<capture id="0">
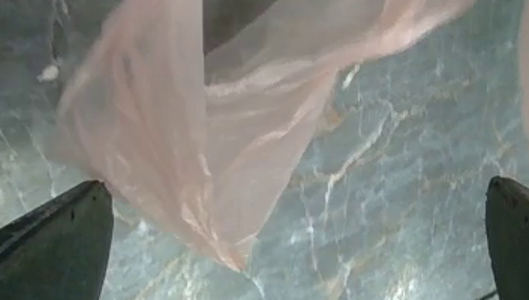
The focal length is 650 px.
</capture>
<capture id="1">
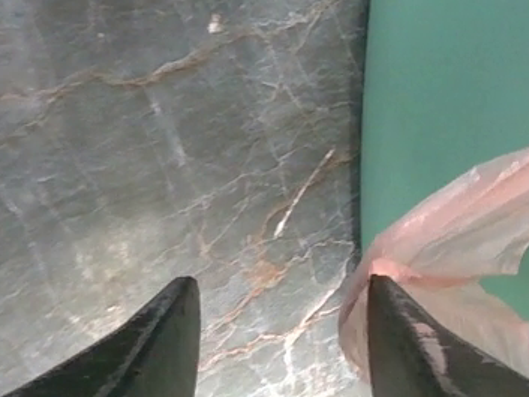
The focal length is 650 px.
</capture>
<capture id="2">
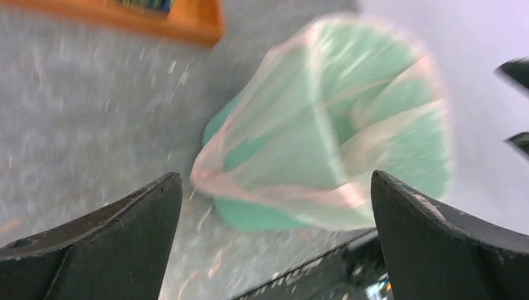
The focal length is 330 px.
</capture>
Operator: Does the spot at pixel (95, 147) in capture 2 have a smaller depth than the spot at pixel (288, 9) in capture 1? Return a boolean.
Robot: False
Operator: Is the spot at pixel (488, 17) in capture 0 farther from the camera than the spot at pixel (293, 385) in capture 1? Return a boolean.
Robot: True
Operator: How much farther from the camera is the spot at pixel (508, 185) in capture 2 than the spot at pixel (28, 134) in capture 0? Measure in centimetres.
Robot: 54.7
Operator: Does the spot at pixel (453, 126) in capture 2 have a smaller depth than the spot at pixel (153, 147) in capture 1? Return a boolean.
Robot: False
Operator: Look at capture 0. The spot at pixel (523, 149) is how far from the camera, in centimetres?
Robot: 35.0
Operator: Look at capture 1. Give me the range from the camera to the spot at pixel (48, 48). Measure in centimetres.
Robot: 15.5
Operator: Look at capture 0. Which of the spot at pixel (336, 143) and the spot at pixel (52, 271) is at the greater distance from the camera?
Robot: spot at pixel (336, 143)
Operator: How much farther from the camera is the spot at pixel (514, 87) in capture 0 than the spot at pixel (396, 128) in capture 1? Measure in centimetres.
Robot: 11.9
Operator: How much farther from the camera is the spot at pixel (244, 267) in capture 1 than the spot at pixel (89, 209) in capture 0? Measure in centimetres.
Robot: 6.4
